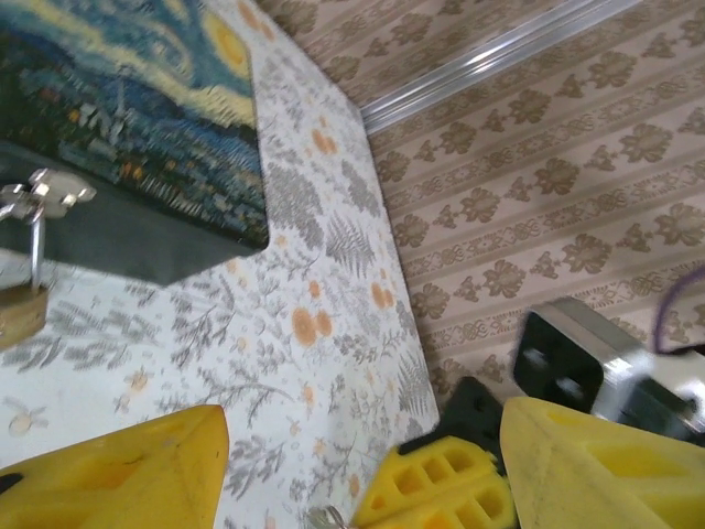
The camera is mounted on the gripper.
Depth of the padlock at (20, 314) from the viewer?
190 mm.
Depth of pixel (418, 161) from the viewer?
847 mm.
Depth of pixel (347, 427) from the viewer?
444 mm.
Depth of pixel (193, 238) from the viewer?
231 mm.
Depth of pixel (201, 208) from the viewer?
223 mm.
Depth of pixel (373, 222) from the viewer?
718 mm.
